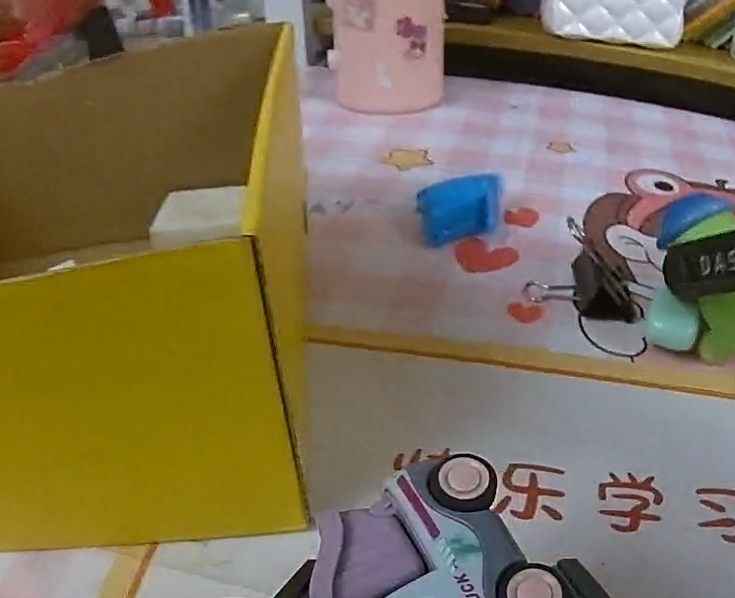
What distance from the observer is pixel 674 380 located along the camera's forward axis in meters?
0.28

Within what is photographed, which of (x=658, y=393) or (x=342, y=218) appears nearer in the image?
(x=658, y=393)

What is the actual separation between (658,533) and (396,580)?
14.1cm

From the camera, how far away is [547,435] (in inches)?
10.21

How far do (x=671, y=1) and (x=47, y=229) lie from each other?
0.51m

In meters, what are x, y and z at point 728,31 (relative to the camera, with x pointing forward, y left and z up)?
(0.559, -0.326, 0.265)

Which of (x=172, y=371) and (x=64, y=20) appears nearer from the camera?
(x=172, y=371)

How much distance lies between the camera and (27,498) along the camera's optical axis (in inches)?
8.15

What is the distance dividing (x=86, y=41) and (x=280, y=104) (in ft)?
1.64

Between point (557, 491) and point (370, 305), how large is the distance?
13.2cm

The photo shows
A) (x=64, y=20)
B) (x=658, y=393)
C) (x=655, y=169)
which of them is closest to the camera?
(x=658, y=393)

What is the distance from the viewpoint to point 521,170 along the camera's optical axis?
17.29 inches

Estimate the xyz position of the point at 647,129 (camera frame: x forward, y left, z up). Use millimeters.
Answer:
(500, -212, 138)

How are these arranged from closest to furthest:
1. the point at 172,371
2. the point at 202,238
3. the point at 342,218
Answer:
the point at 172,371 → the point at 202,238 → the point at 342,218

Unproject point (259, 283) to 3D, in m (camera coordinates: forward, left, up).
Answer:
(0.167, 0.026, 0.004)

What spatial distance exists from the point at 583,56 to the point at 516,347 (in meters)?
0.37

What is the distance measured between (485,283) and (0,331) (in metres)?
0.23

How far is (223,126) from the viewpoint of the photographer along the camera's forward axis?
35.2cm

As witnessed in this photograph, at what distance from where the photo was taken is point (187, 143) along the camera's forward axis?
1.166 feet

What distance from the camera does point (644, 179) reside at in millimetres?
432

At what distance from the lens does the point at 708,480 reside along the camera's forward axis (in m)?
0.23

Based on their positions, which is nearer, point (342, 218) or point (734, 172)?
point (342, 218)

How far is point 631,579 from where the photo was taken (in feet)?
0.67
